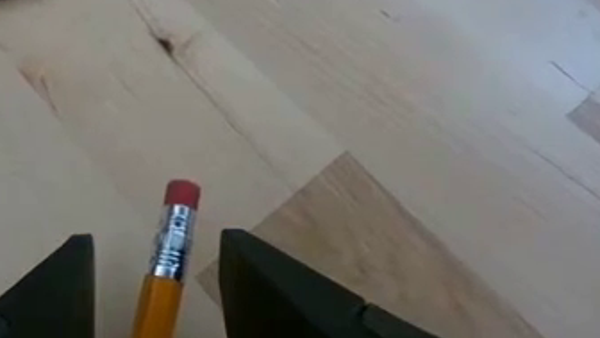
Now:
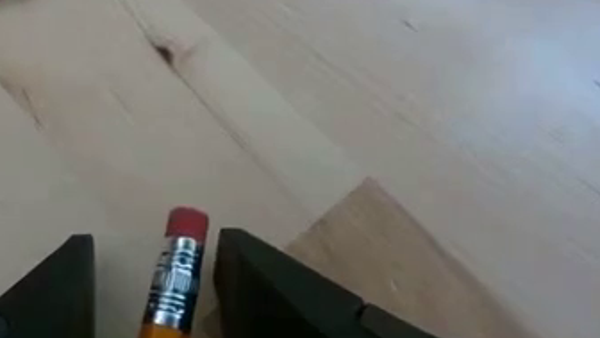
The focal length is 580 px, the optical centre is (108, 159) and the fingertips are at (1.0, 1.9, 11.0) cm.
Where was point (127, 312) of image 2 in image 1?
[132, 267]
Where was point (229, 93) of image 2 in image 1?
[223, 80]
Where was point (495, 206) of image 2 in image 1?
[457, 175]
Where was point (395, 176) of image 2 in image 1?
[369, 149]
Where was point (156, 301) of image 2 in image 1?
[156, 258]
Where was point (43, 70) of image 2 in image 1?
[59, 62]
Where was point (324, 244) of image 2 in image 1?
[304, 210]
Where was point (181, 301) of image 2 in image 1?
[176, 257]
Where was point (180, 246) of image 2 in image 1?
[176, 212]
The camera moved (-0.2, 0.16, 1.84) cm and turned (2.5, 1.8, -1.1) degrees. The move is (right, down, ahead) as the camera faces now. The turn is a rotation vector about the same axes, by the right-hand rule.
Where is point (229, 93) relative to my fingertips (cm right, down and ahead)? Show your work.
Match in image 1: (223, 80)
Lens distortion: small
Without the rotation = (223, 80) rotated by (-2.5, -1.8, 1.1) degrees = (205, 108)
Shift in x = 205 - 229 = -24 px
Pixels from centre = 205 - 108 = 97 px
Depth = (focal length · move right - pixels from centre · move ahead) / shift = (580 · (-0.2) - 97 · 1.84) / (-24) = (-116 - 178.48) / (-24) = -294.48 / (-24) = 12.3 cm
Right of the camera = (x - centre x) · depth / focal length = (229 - 108) · 12.3 / 580 = 2.6 cm
Down from the camera = (y - centre y) · depth / focal length = (93 - 159) · 12.3 / 580 = -1.4 cm
Offset = (right, down, depth) - fingertips = (2.6, -1.4, 12.3) - (1.0, 1.9, 11.0) = (1.6, -3.3, 1.3) cm
If I closed now, would that point be between the fingertips? no
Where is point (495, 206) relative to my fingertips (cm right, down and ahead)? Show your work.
Match in image 1: (457, 175)
Lens distortion: small
Without the rotation = (457, 175) rotated by (-2.5, -1.8, 1.1) degrees = (433, 206)
Shift in x = 433 - 495 = -62 px
Pixels from centre = 433 - 108 = 325 px
Depth = (focal length · move right - pixels from centre · move ahead) / shift = (580 · (-0.2) - 325 · 1.84) / (-62) = (-116 - 598) / (-62) = -714 / (-62) = 11.5 cm
Right of the camera = (x - centre x) · depth / focal length = (495 - 108) · 11.5 / 580 = 7.7 cm
Down from the camera = (y - centre y) · depth / focal length = (206 - 159) · 11.5 / 580 = 0.9 cm
Offset = (right, down, depth) - fingertips = (7.7, 0.9, 11.5) - (1.0, 1.9, 11.0) = (6.7, -1.0, 0.5) cm
If I closed now, would that point be between the fingertips? no
